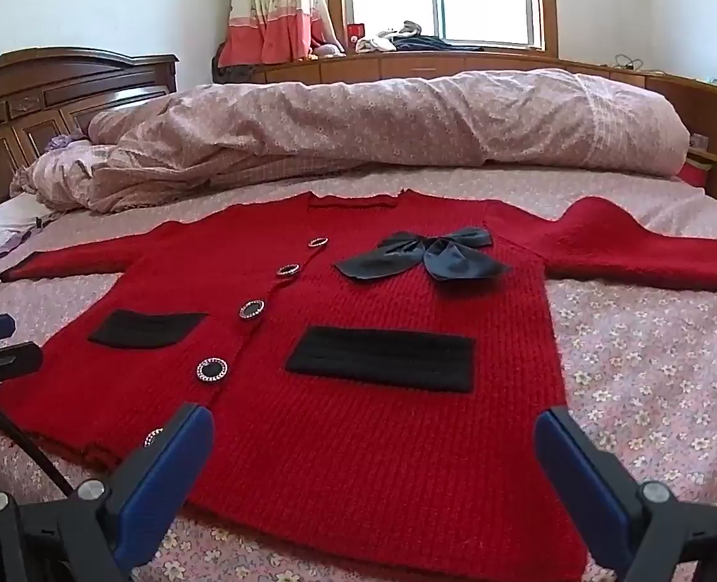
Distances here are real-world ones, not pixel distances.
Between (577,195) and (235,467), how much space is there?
564 mm

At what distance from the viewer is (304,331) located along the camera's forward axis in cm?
28.1

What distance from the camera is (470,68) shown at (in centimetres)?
202.3

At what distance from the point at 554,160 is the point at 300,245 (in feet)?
1.696

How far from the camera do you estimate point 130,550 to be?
0.058m

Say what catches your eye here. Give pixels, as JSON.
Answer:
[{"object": "dark wooden headboard", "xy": [9, 117]}]

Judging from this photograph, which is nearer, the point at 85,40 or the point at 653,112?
the point at 653,112

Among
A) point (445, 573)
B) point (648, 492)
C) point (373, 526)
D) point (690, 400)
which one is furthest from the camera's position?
point (690, 400)

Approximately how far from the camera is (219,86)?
0.776 m

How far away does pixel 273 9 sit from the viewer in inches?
82.51

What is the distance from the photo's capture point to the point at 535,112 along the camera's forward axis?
61.2 cm

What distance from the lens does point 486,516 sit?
14.8 cm

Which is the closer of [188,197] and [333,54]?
[188,197]

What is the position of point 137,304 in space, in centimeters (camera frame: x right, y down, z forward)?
(-21.6, 1.3, 33.5)

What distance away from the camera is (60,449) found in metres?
0.196

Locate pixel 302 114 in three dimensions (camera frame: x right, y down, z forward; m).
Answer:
(-0.100, -0.313, 0.635)

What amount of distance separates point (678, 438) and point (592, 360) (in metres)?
0.084

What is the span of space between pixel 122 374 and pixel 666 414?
14.71 inches
